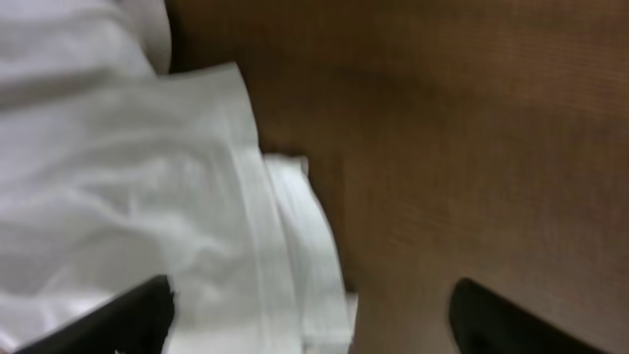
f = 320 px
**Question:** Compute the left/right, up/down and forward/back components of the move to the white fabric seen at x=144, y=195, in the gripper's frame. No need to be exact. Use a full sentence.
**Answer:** Go 105 mm to the left, 22 mm down and 103 mm forward.

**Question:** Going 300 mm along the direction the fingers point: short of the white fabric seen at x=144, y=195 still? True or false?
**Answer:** False

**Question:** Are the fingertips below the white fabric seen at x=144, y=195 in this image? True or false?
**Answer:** True.

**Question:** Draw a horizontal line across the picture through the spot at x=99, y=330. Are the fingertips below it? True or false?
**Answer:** False.

